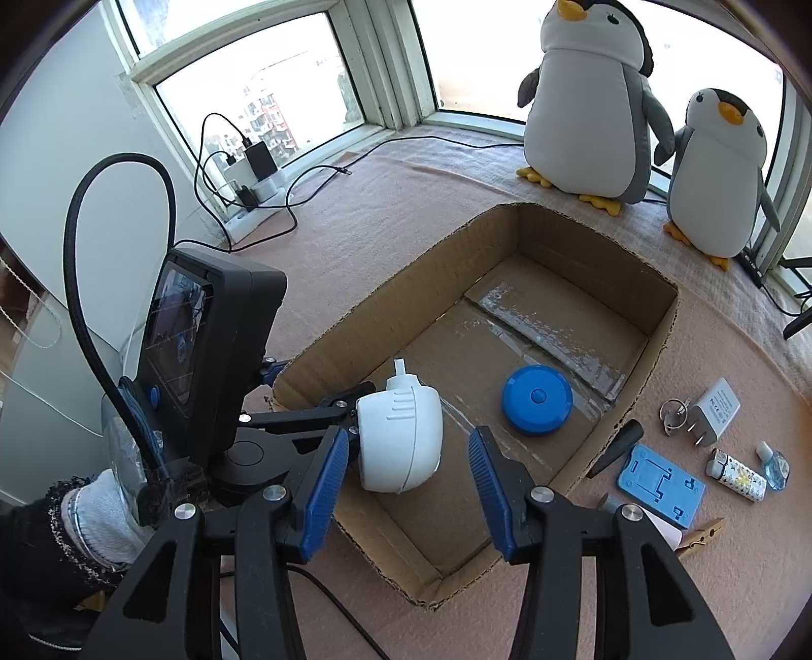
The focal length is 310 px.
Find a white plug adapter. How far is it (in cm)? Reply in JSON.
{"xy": [401, 439], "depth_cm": 16.0}
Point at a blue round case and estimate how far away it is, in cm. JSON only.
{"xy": [537, 400], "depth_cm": 19.6}
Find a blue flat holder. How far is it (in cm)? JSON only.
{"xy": [660, 485], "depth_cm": 15.1}
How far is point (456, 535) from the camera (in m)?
0.176
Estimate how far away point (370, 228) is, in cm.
36.5
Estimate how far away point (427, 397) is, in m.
0.176
